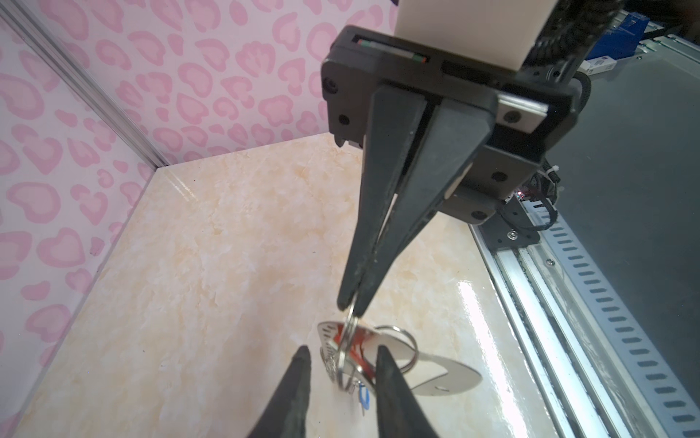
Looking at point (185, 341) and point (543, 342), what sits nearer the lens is point (543, 342).
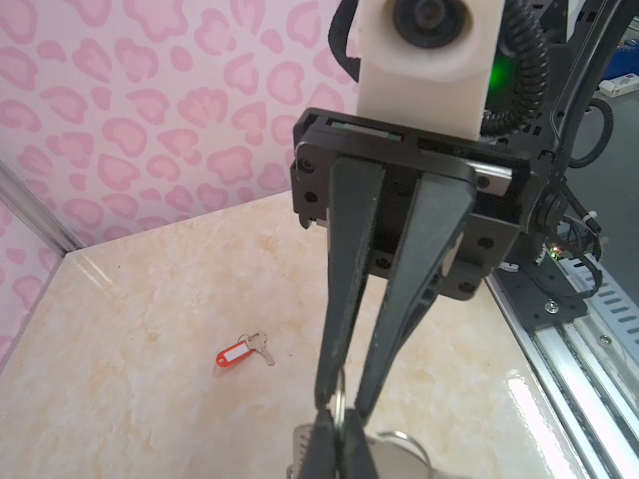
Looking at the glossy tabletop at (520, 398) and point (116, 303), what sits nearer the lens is the glossy tabletop at (520, 398).
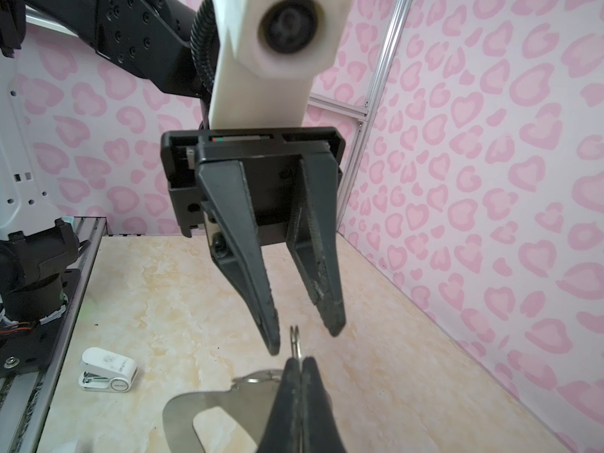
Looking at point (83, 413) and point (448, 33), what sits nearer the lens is point (83, 413).
